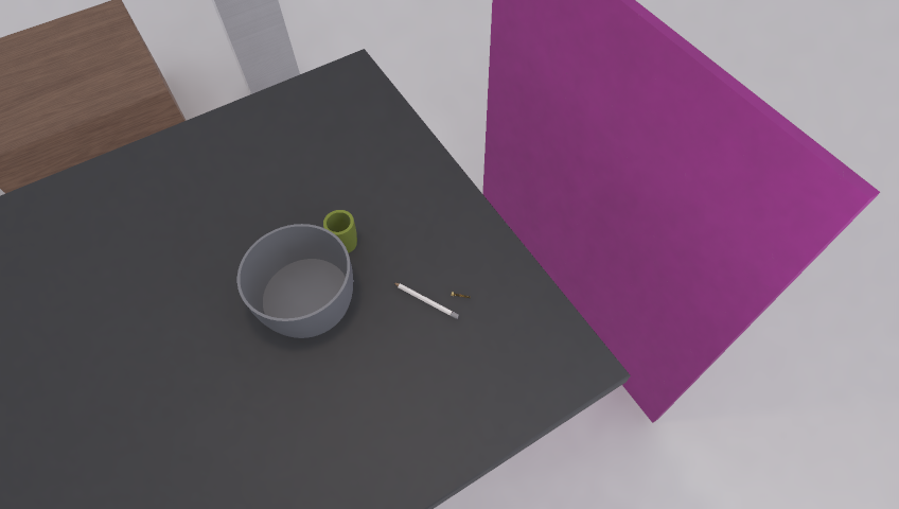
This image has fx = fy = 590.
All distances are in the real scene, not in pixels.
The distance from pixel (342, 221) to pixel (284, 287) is 13.7 cm.
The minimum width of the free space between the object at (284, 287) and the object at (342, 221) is 0.9 cm.
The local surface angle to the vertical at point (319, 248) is 10 degrees.
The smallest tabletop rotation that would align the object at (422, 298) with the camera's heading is 57 degrees.
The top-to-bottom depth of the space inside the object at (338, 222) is 5.4 cm.
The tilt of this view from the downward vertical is 32 degrees.
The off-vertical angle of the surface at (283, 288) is 90 degrees.
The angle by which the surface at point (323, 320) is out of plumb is 5 degrees.
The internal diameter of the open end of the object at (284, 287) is 15.1 cm.
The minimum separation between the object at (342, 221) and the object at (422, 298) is 9.1 cm.
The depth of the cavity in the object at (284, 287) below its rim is 7.7 cm.
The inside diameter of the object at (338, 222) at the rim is 3.7 cm.
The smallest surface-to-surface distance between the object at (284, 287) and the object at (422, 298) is 6.3 cm.
